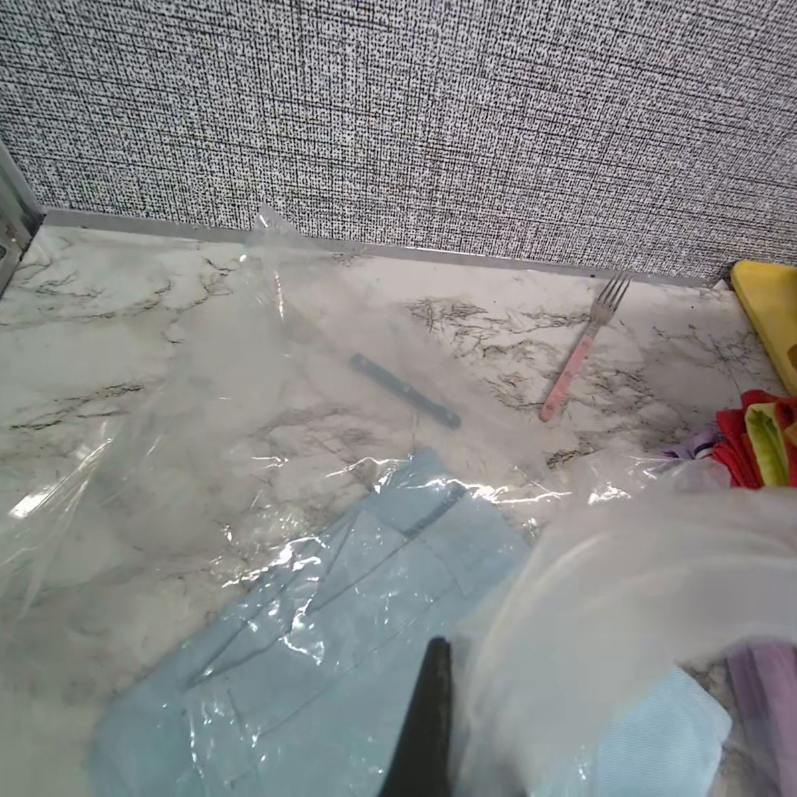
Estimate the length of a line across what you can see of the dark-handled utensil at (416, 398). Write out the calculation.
Actual size ≈ 11.6 cm
Opposite edges: (351, 356), (460, 426)
Size in pixels = sqrt((460 - 351)^2 + (426 - 356)^2) = 130 px
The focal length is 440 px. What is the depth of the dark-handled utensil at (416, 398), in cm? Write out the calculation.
Distance = focal length * actual size / size in pixels = 440 * 11.6 / 130 = 39.3 cm
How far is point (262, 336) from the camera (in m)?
0.40
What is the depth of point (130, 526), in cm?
30.3
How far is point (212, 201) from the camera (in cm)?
45.6
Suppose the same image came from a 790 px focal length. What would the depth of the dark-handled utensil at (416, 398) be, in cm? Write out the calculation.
Distance = focal length * actual size / size in pixels = 790 * 11.6 / 130 = 70.5 cm
